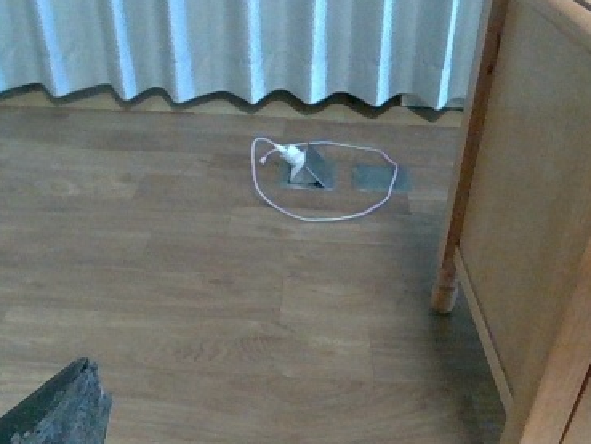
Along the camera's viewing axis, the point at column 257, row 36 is 152.8 cm out.
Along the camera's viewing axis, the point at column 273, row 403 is 81.0 cm out.
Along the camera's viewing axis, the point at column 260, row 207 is 123.6 cm out.
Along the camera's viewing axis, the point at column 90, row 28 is 153.9 cm out.
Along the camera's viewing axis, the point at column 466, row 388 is 83.9 cm out.
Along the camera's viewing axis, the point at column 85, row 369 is 9.2 cm out.
